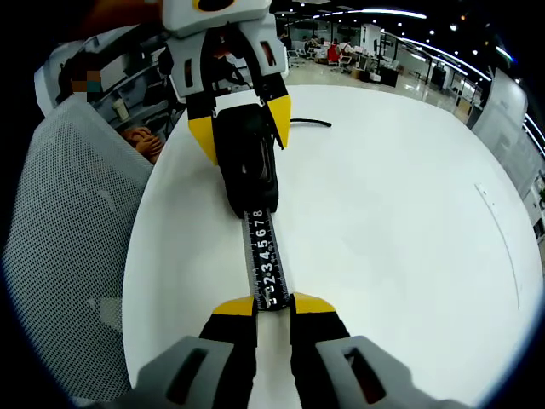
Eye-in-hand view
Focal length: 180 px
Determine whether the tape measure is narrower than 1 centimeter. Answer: No
